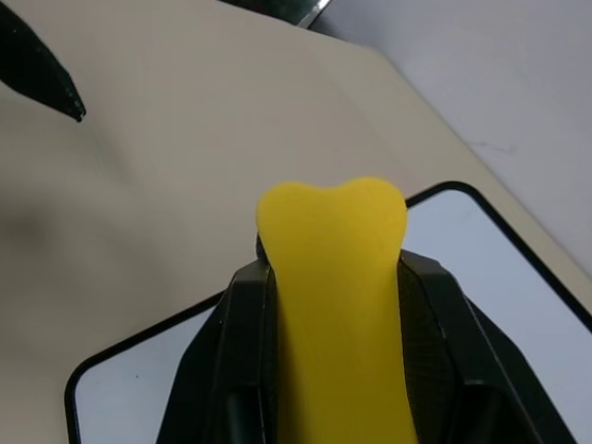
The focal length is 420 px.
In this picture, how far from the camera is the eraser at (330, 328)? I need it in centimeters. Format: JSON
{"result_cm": 8.6}
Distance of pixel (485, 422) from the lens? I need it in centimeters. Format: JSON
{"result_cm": 6.2}
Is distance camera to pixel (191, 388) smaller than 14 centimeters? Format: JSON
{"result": true}
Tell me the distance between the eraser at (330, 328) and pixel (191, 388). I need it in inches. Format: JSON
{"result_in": 1.3}
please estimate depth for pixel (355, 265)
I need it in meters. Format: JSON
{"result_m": 0.091}
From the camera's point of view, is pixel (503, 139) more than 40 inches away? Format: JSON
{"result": false}
